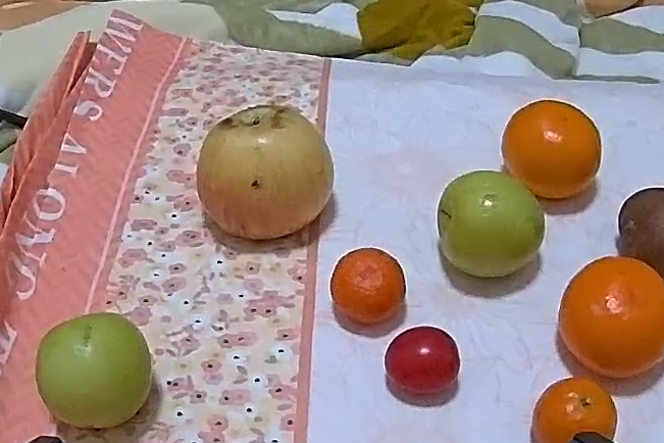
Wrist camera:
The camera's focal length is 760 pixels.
With sorted(objs, key=lambda o: -o.x), would the green apple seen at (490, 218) appear before or after a detection at the image's centre column?
before
Gust hitting the green apple on its centre-facing side: would it move left or right in the photo?
right
